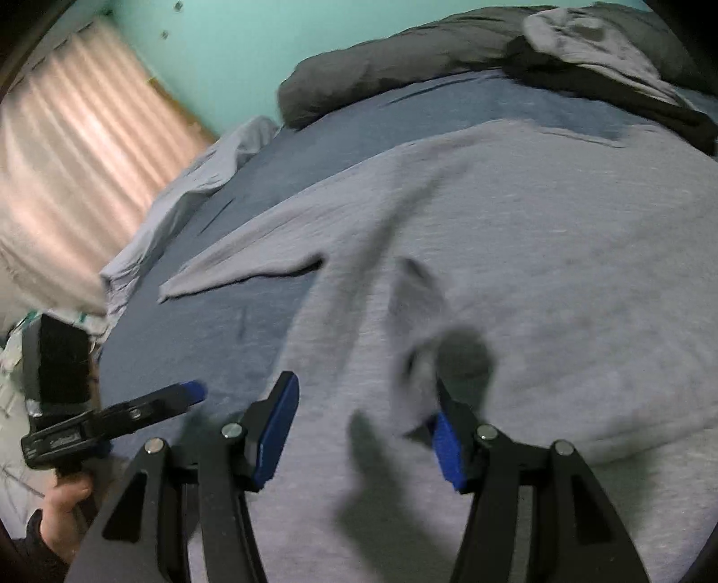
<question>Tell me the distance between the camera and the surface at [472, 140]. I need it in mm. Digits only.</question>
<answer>245</answer>
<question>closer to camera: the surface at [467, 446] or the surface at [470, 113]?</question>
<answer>surface at [467, 446]</answer>
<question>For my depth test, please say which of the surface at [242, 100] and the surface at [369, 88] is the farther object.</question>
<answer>surface at [242, 100]</answer>
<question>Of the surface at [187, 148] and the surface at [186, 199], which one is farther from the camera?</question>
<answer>surface at [187, 148]</answer>
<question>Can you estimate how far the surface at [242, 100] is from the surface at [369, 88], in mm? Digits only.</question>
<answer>989</answer>
